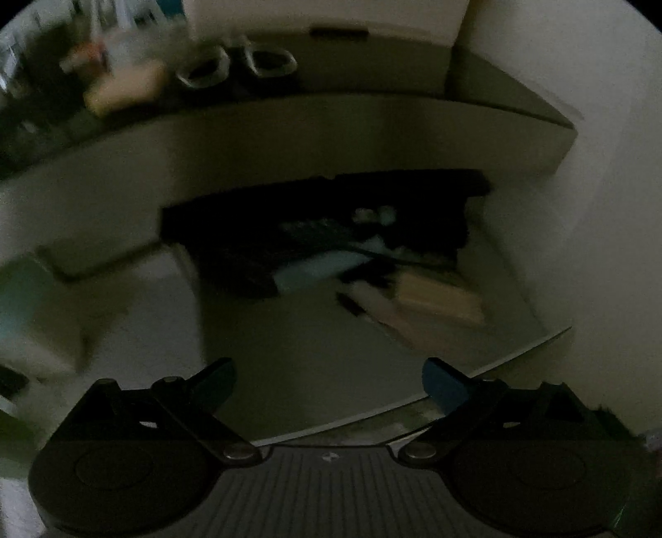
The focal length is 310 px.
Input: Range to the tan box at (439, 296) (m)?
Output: 0.420
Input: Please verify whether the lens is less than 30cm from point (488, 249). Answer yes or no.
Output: No
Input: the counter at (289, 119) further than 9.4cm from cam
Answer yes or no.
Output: Yes
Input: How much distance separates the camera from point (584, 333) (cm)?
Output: 30.6
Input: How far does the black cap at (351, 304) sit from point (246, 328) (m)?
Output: 0.149
